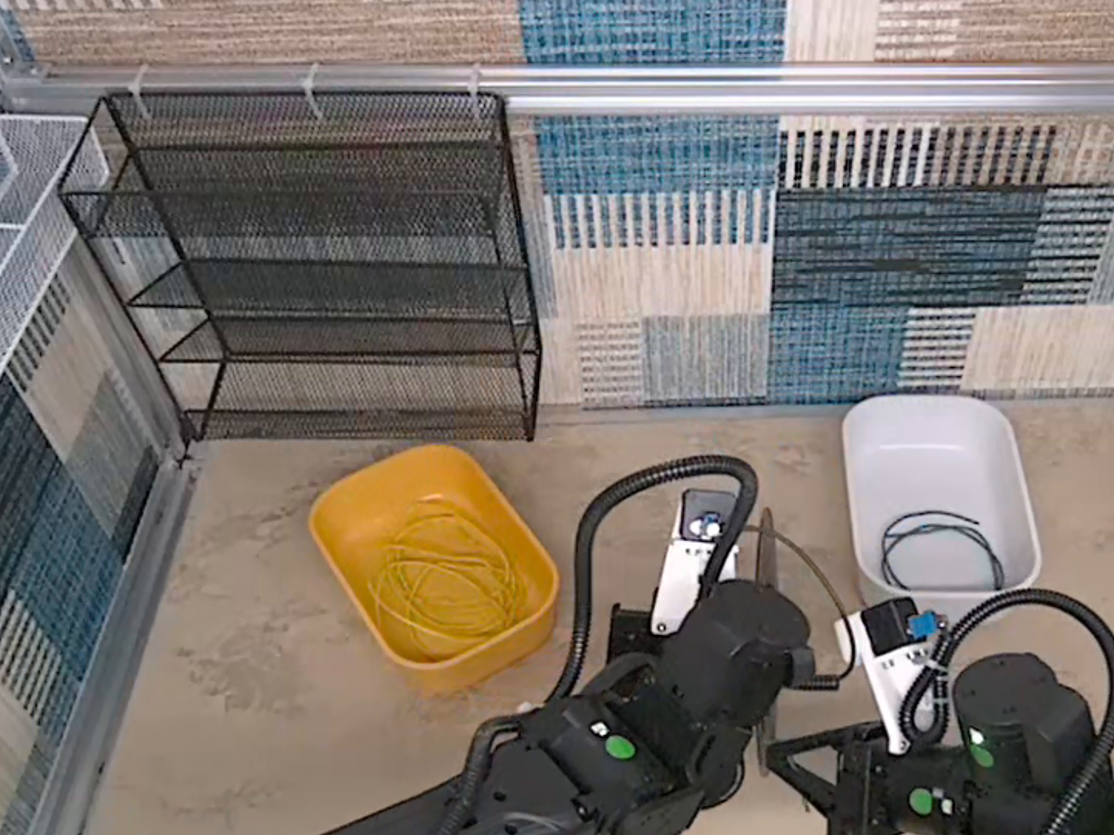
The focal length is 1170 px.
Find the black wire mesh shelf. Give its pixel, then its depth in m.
(296, 264), 1.126 m
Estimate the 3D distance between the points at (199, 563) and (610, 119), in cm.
56.5
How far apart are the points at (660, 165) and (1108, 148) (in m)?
0.410
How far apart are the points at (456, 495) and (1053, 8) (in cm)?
67.7
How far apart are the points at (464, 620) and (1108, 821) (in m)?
0.610
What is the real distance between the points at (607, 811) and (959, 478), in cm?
71.5
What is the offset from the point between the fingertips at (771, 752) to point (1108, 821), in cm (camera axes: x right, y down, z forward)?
17.1, 0.7, -15.7
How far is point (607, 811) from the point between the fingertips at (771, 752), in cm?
25.1
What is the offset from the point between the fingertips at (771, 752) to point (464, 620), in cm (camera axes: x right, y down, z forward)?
-25.9, -6.8, 26.9
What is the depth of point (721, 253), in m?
1.129
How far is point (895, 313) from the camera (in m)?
1.201
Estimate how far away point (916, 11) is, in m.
0.952
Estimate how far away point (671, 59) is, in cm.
97.4
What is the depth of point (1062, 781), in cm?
61.2
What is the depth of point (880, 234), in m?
1.129
